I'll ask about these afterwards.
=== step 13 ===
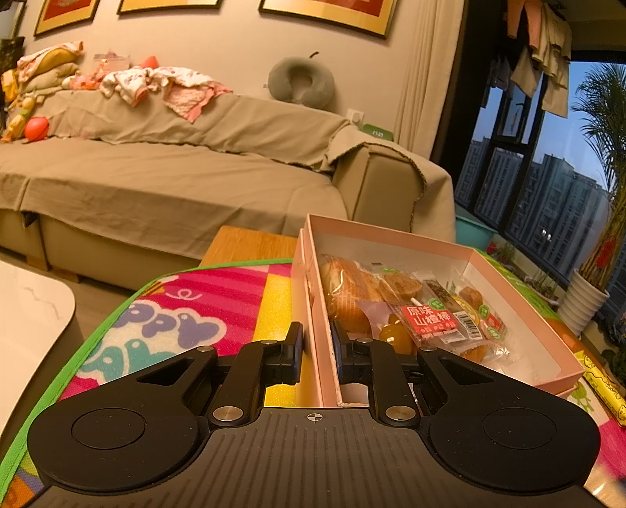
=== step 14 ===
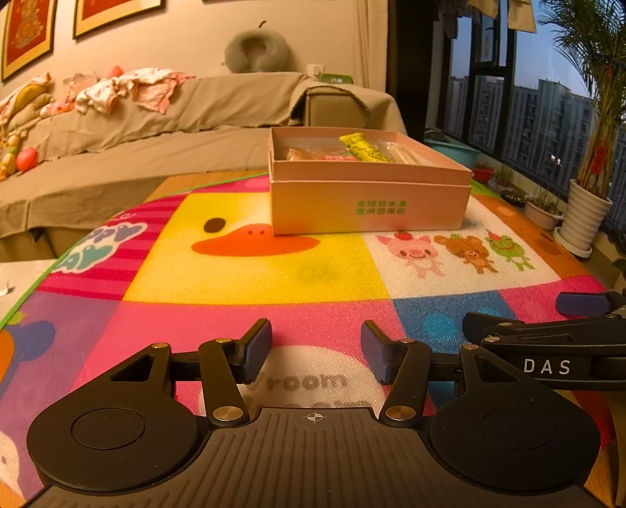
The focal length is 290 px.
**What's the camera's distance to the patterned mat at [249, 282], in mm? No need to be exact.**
~210 mm

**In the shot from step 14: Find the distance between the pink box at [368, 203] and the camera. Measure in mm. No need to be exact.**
~259 mm

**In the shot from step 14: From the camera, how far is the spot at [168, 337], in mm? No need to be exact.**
~159 mm

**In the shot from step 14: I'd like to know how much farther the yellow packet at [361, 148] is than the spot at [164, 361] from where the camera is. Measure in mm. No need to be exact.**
~243 mm

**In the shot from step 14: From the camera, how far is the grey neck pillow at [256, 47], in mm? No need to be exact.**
~1214 mm

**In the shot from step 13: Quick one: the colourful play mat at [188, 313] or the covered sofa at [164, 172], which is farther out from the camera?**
the covered sofa

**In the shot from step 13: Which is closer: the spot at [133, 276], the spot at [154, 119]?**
the spot at [133, 276]

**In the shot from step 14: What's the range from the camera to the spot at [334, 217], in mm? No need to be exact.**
~264 mm

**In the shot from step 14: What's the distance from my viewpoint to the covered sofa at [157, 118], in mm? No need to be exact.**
~1186 mm

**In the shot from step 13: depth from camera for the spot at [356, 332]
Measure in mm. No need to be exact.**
~199 mm

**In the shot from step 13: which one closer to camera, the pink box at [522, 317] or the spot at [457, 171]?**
the pink box at [522, 317]

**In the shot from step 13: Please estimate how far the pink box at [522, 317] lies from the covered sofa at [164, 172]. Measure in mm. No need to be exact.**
~910 mm

